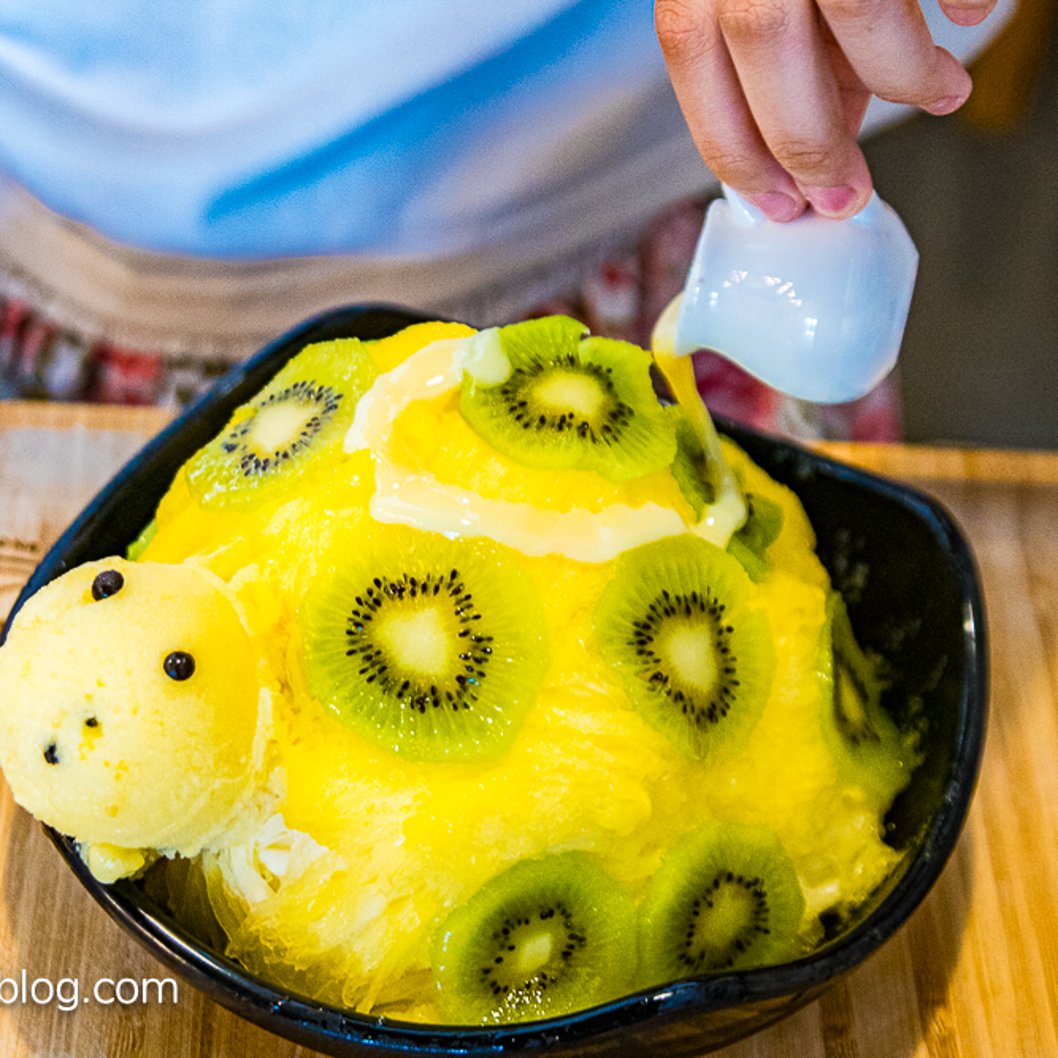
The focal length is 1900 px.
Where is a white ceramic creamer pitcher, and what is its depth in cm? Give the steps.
Position in the image: (800, 295)
Opposite edges: (689, 286), (908, 305)
Span in pixels = √((908 - 689)² + (305 - 286)²) = 220 px
Actual span ≈ 4.4 cm
Depth = focal length · actual span / span in pixels = 1900 · 4.4 / 220 = 38.0 cm
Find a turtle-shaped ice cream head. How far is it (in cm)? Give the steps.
Position in the image: (127, 705)
Opposite edges: (111, 559), (146, 847)
Span in pixels = √((146 - 111)² + (847 - 559)²) = 290 px
Actual span ≈ 5.2 cm
Depth = focal length · actual span / span in pixels = 1900 · 5.2 / 290 = 34.1 cm
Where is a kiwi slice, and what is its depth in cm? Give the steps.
Position in the image: (425, 643)
Opposite edges: (311, 589), (536, 697)
Span in pixels = √((536 - 311)² + (697 - 589)²) = 250 px
Actual span ≈ 4.8 cm
Depth = focal length · actual span / span in pixels = 1900 · 4.8 / 250 = 36.5 cm
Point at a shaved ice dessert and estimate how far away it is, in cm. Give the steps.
Position in the image: (463, 686)
Opposite edges: (0, 654), (914, 736)
Span in pixels = √((914 - 0)² + (736 - 654)²) = 918 px
Actual span ≈ 17.8 cm
Depth = focal length · actual span / span in pixels = 1900 · 17.8 / 918 = 36.8 cm
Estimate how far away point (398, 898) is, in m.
0.36
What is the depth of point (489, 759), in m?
0.36
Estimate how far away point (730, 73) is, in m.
0.37
